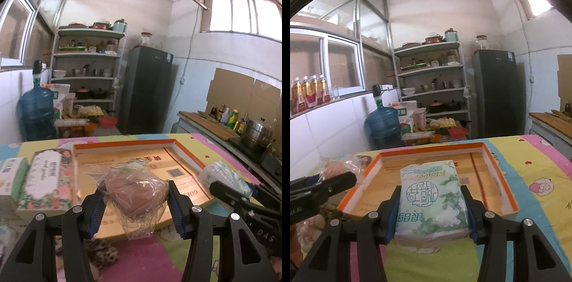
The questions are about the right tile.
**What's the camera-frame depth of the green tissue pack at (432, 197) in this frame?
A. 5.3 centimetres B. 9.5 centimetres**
B

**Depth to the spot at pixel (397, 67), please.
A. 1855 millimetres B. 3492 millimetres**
A

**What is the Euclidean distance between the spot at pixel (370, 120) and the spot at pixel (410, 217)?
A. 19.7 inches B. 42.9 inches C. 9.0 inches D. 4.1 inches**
B

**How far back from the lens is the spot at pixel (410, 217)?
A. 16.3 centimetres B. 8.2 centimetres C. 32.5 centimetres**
B

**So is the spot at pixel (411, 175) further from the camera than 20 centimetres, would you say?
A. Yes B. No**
B

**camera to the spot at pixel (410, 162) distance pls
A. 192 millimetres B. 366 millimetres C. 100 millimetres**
B

